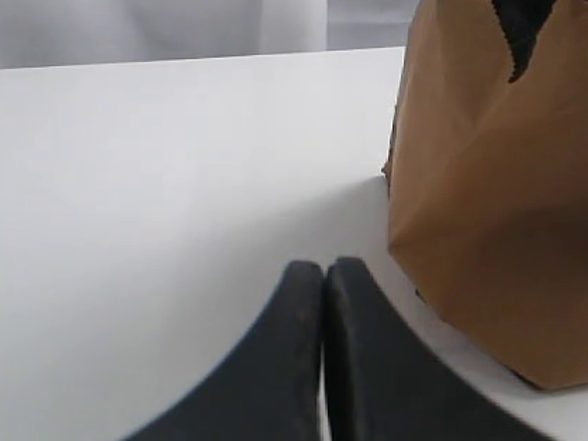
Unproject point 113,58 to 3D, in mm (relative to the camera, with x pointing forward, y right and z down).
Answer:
(691, -181, -162)

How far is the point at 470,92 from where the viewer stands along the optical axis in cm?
28.5

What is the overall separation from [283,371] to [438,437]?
2.3 cm

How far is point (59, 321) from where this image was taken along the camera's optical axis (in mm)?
385

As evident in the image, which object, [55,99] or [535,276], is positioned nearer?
[535,276]

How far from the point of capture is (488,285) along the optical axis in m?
0.33

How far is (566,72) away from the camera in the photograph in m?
0.25

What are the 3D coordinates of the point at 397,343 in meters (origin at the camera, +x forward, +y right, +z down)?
(0.088, 0.013, 0.015)

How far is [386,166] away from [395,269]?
96mm

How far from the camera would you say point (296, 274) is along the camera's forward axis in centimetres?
11.3

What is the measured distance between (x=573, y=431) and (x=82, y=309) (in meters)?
0.25

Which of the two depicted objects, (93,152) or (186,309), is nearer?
(186,309)

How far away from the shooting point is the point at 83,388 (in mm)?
349

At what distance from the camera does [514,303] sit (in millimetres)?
325

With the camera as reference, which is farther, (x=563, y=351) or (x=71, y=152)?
(x=71, y=152)

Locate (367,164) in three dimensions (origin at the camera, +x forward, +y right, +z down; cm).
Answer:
(48.9, 5.3, -4.0)

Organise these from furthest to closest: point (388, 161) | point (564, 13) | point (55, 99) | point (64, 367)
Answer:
1. point (55, 99)
2. point (388, 161)
3. point (64, 367)
4. point (564, 13)

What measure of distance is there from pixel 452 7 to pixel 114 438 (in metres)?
0.24

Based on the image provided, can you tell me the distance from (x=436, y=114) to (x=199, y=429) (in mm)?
259

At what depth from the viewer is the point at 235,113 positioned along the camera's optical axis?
1.802ft

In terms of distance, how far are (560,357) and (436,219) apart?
0.08 metres

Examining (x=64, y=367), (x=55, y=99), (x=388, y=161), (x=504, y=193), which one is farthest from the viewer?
(x=55, y=99)

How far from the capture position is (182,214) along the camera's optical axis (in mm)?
451
